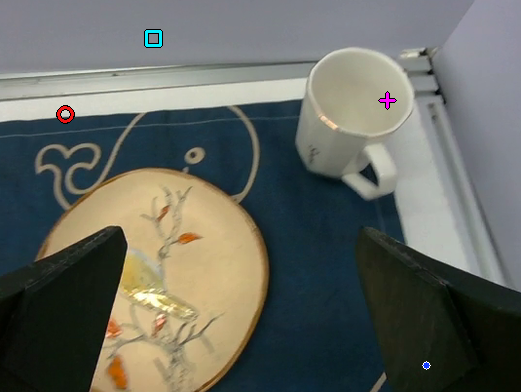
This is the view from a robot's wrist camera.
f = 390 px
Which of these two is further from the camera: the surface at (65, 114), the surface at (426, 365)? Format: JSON {"answer": "surface at (65, 114)"}
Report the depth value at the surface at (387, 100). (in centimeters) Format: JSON {"answer_cm": 31.6}
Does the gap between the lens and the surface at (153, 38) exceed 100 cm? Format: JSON {"answer": false}
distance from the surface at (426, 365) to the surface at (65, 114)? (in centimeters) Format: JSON {"answer_cm": 41.7}
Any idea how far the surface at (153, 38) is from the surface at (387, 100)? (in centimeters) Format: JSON {"answer_cm": 25.3}
